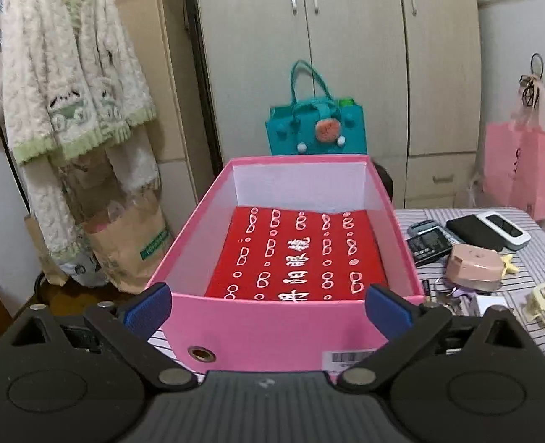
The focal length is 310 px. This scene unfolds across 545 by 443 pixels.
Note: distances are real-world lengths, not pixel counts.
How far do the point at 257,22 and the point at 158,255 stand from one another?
0.933m

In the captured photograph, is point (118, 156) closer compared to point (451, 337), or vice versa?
point (451, 337)

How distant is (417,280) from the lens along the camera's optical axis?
20.2cm

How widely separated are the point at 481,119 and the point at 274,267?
3.939 feet

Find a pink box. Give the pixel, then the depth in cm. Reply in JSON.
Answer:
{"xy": [261, 331], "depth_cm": 21.9}

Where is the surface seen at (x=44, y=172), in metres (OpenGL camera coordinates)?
(-0.659, 0.137, -0.721)

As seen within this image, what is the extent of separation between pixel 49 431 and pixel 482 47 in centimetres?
144.9

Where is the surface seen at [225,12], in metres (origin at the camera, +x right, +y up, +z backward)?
(-0.153, 0.701, -0.871)

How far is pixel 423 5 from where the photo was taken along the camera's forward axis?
32.52 inches

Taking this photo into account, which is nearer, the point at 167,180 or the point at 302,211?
the point at 302,211

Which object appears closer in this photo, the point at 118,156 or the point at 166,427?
the point at 166,427

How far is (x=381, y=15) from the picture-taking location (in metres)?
0.858

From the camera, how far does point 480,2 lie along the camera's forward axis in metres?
0.791

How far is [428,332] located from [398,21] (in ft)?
3.767

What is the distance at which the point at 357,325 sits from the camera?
204mm

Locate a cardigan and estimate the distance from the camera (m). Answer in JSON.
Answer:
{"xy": [68, 92], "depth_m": 0.704}

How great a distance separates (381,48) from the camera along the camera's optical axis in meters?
0.922

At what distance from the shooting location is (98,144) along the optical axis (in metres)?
0.830

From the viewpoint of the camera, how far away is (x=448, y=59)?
92.4cm
